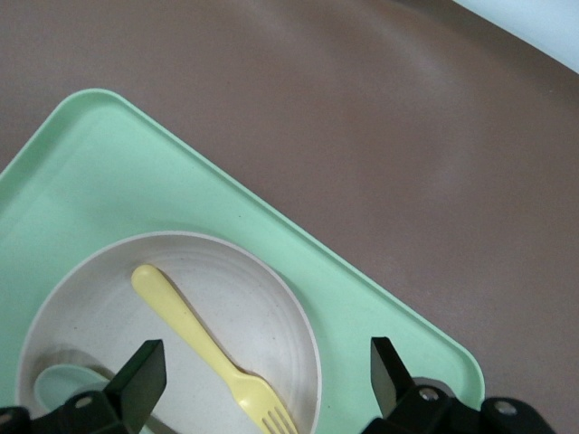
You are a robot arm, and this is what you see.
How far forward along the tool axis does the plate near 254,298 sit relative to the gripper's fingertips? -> 9.1cm
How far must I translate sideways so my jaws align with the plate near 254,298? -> left: 1.5cm
